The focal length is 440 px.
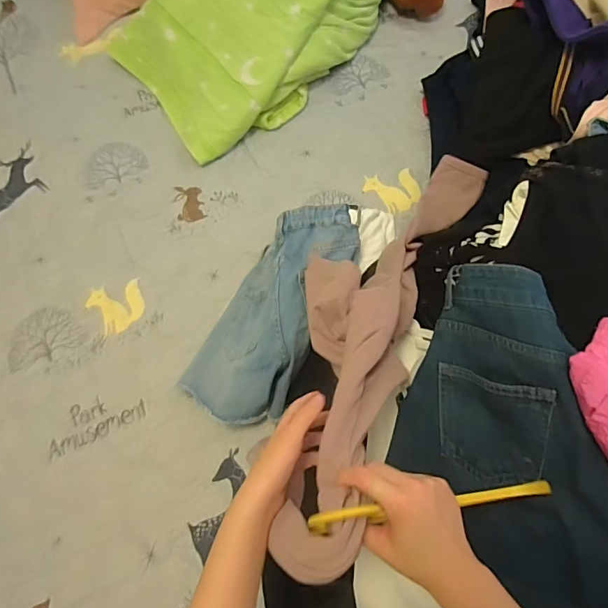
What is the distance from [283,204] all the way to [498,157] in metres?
0.442

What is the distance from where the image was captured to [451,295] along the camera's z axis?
1.682 ft

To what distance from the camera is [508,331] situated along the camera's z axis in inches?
18.02

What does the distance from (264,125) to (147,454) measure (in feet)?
2.322

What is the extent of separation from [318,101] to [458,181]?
1.328ft

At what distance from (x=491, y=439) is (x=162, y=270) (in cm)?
67.4

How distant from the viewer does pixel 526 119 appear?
793 mm

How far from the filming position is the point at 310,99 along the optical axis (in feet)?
3.294

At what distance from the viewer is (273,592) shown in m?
0.696

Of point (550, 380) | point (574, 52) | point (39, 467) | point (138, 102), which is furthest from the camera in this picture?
point (138, 102)

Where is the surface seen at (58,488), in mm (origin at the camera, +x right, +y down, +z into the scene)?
(-412, 308, 789)

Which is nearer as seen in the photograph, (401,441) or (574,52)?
(401,441)

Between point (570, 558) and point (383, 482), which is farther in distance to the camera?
point (570, 558)

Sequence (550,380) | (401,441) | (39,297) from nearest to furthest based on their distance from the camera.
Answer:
1. (550,380)
2. (401,441)
3. (39,297)

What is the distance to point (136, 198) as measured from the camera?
97.0cm

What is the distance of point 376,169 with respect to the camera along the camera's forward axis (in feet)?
3.065

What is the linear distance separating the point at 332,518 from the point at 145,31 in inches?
43.15

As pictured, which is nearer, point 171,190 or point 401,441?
point 401,441

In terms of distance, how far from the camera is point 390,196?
2.992 ft

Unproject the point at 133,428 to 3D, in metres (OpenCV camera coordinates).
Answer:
(-0.300, 0.217, 0.815)

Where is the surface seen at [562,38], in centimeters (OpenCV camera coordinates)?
(44.7, -46.1, 72.1)

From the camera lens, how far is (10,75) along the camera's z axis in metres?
1.106

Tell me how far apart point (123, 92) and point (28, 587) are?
3.292ft
